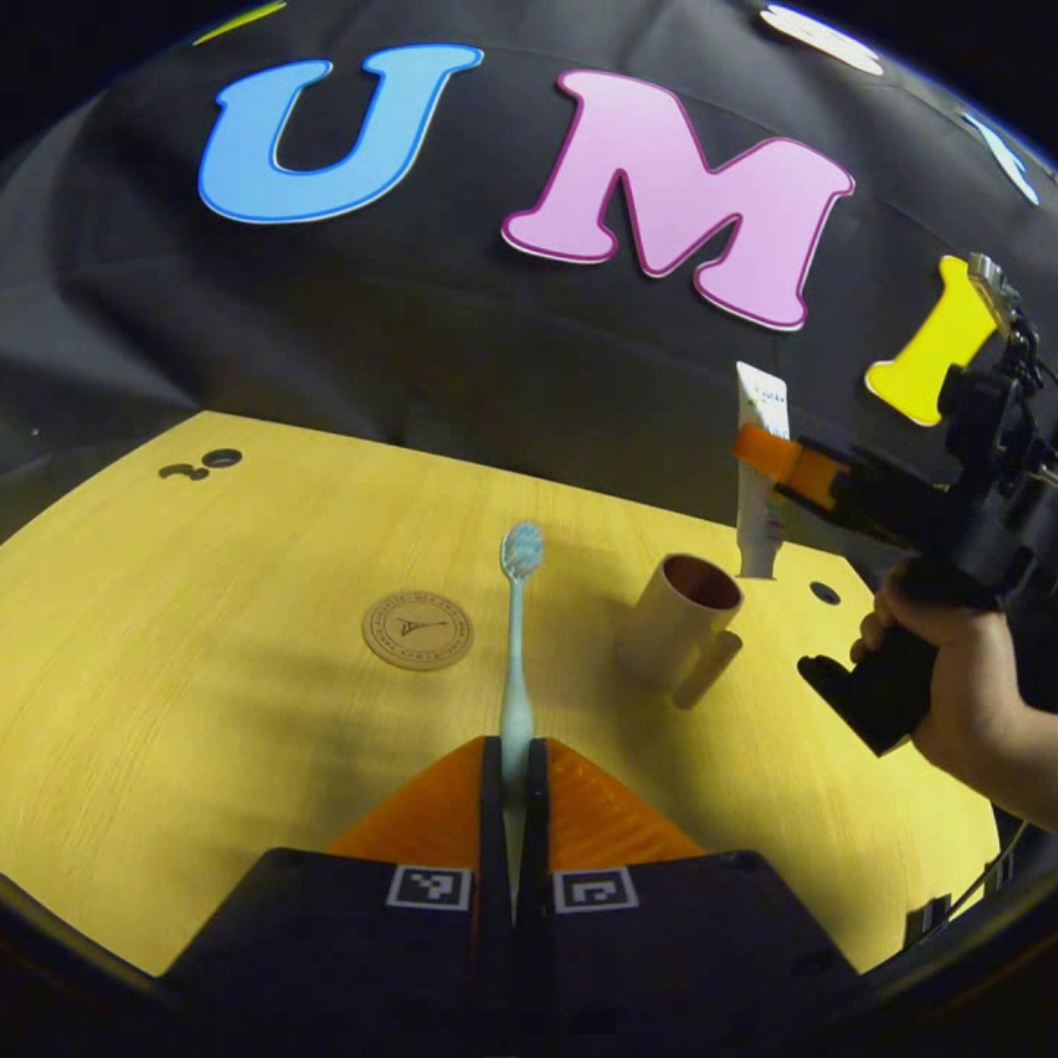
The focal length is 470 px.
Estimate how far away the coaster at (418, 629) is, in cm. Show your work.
Actual span ≈ 9.1 cm
Edge pixels: (361, 625), (474, 635)
Span in pixels = √((474 - 361)² + (635 - 625)²) = 113 px
Distance = focal length · actual span / span in pixels = 470 · 9.1 / 113 = 37.8 cm
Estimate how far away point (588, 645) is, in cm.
39.3
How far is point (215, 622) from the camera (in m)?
0.31
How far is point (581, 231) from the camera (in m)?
0.39
